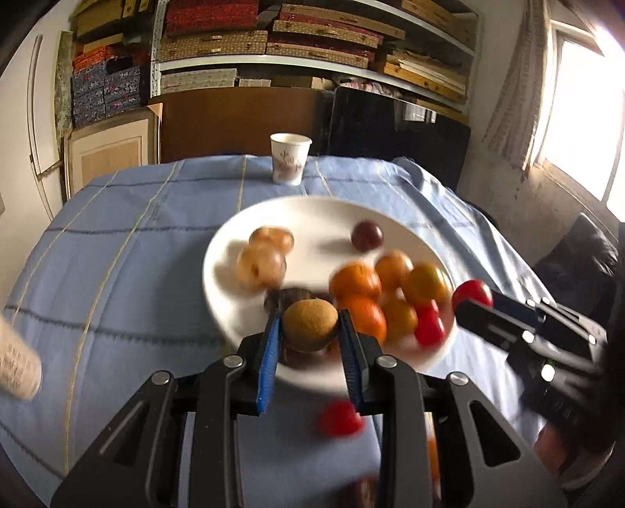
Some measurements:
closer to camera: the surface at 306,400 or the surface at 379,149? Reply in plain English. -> The surface at 306,400 is closest.
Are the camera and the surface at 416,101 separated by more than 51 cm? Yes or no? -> Yes.
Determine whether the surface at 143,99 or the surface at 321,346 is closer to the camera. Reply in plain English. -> It looks like the surface at 321,346 is nearer.
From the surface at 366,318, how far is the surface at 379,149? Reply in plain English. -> 123.5 cm or so.
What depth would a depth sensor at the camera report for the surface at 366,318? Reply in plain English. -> The depth is 16.4 cm.
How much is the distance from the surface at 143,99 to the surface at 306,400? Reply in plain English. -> I get 143.9 cm.
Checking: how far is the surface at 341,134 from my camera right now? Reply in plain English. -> The surface at 341,134 sits about 109.5 cm away.
